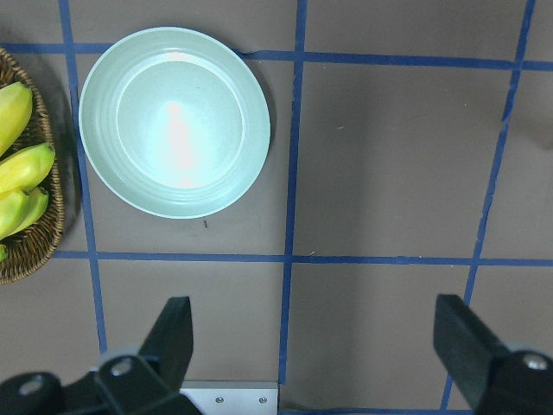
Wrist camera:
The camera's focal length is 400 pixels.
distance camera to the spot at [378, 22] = 16.4 in
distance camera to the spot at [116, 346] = 21.0 in
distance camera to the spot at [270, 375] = 21.9 in
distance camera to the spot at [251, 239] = 19.2 in
